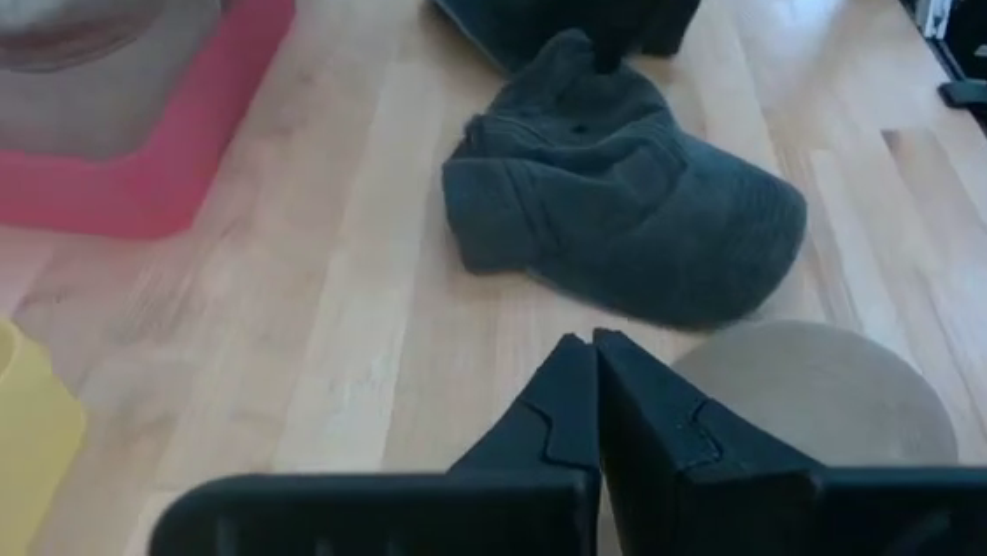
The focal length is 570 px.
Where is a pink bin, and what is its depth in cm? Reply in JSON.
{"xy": [130, 197], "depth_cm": 28.1}
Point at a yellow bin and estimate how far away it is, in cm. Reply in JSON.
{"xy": [25, 413], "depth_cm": 20.5}
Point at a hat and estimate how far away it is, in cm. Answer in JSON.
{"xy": [593, 199], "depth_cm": 29.9}
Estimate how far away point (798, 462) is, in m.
0.060
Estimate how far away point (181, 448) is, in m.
0.250
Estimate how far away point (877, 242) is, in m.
0.368
